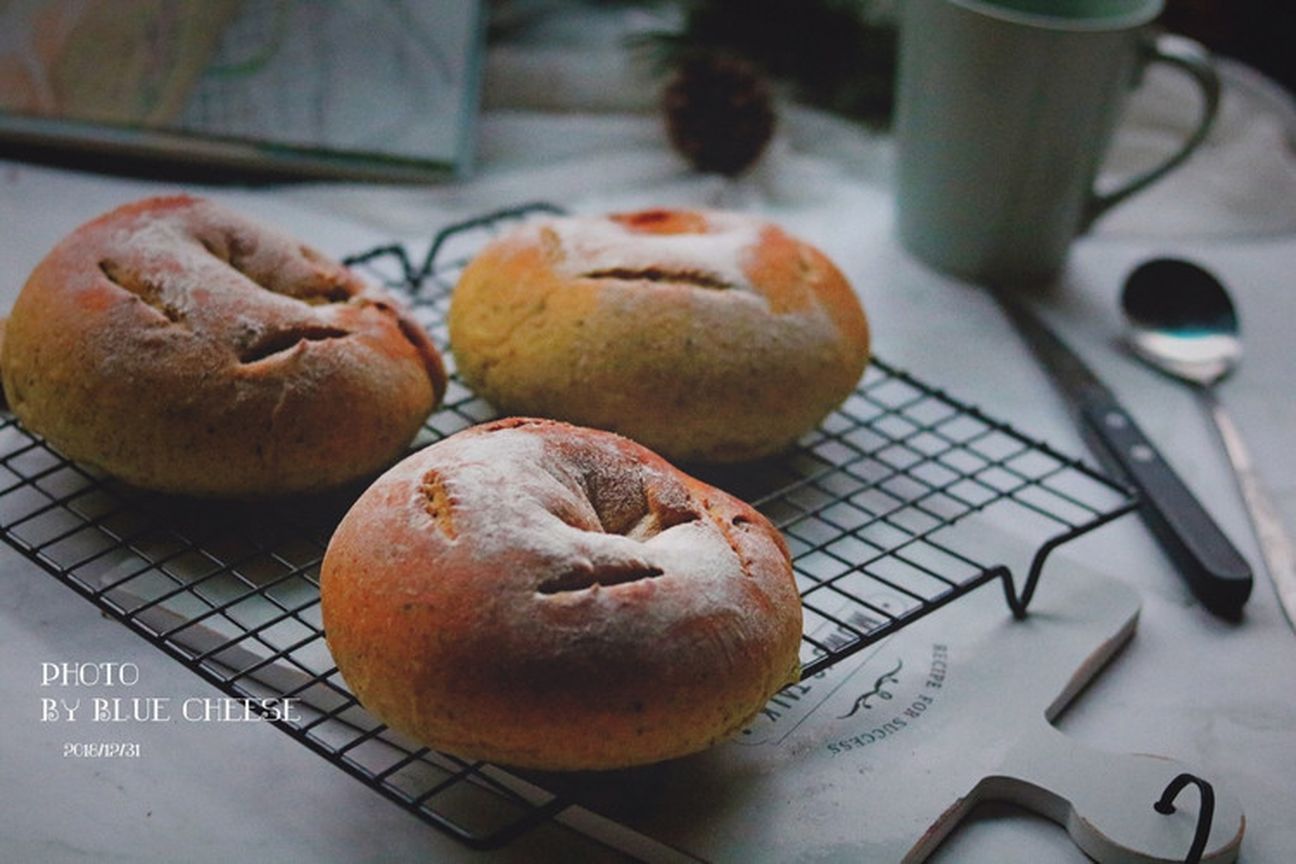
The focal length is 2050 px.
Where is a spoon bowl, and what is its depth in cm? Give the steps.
Position in the image: (1182, 320)
Opposite edges: (1137, 266), (1226, 374)
Size in the image = √((1226 − 1137)² + (374 − 266)²) = 140 px
True size ≈ 4.4 cm
Depth = focal length × true size ÷ size in the image = 2050 × 4.4 ÷ 140 = 64.4 cm
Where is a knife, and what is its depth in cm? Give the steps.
Position in the image: (1139, 472)
Opposite edges: (1001, 289), (1239, 614)
Size in the image = √((1239 − 1001)² + (614 − 289)²) = 403 px
True size ≈ 10.8 cm
Depth = focal length × true size ÷ size in the image = 2050 × 10.8 ÷ 403 = 54.9 cm
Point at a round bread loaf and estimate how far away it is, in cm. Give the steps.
Position in the image: (559, 602)
Opposite edges: (320, 578), (800, 629)
Size in the image = √((800 − 320)² + (629 − 578)²) = 483 px
True size ≈ 10.1 cm
Depth = focal length × true size ÷ size in the image = 2050 × 10.1 ÷ 483 = 42.9 cm
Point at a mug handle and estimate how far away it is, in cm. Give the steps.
Position in the image: (1205, 120)
Opposite edges: (1082, 232), (1201, 47)
Size in the image = √((1201 − 1082)² + (232 − 47)²) = 220 px
True size ≈ 7.1 cm
Depth = focal length × true size ÷ size in the image = 2050 × 7.1 ÷ 220 = 66.2 cm
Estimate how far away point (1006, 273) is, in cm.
68.8
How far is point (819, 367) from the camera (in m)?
0.534
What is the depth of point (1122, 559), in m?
0.541
